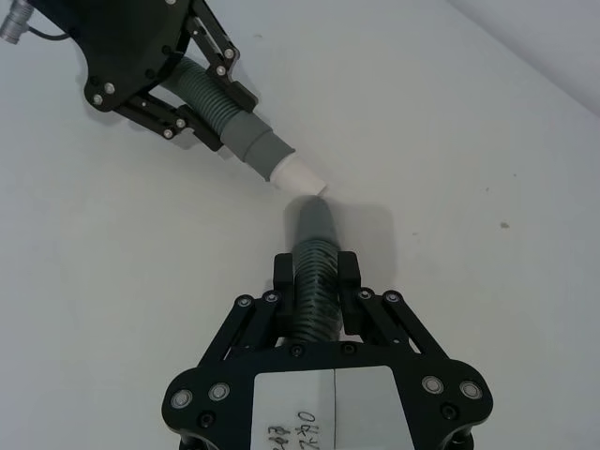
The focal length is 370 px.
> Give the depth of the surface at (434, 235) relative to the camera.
0.284 m
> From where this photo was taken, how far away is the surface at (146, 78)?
0.237 m
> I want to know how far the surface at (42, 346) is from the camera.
0.221 m
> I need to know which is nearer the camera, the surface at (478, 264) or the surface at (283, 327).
The surface at (283, 327)
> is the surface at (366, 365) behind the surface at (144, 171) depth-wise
No
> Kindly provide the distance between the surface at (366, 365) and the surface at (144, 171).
0.241 m
